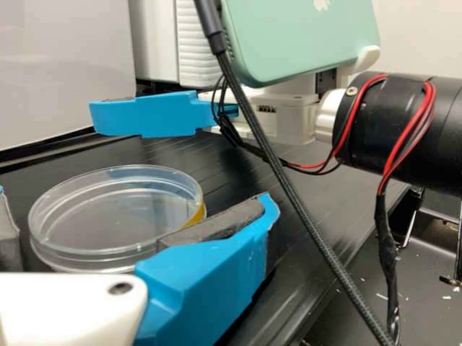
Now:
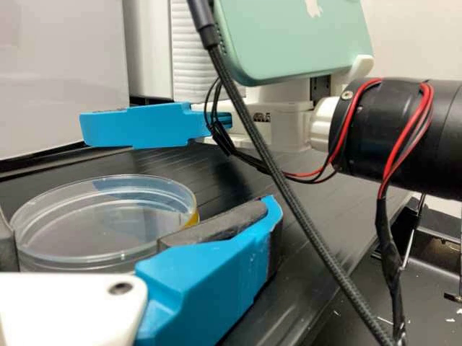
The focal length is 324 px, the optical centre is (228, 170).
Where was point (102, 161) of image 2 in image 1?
[112, 147]
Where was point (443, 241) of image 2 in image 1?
[444, 222]
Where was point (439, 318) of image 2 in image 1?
[436, 296]
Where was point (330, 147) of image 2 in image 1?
[334, 142]
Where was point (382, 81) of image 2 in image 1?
[387, 78]
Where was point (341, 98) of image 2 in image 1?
[346, 94]
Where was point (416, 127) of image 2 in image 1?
[417, 127]
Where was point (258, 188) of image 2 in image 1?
[263, 175]
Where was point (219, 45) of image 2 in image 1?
[227, 50]
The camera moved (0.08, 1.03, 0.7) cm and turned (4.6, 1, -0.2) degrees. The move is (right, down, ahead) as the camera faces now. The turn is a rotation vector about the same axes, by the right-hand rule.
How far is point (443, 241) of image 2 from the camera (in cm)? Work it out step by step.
In image 1: (444, 222)
Lens distortion: small
Without the rotation = (444, 222) rotated by (-4.6, -1, 0.2) degrees = (439, 249)
Parallax in y = 249 - 241 = 8 px, too small to triangulate
Estimated depth: about 34.7 cm
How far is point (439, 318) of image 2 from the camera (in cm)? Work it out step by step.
In image 1: (436, 296)
Lens distortion: small
Without the rotation = (436, 296) rotated by (-4.6, -1, 0.2) degrees = (435, 326)
Parallax in y = 326 - 318 = 8 px, too small to triangulate
Estimated depth: about 29.4 cm
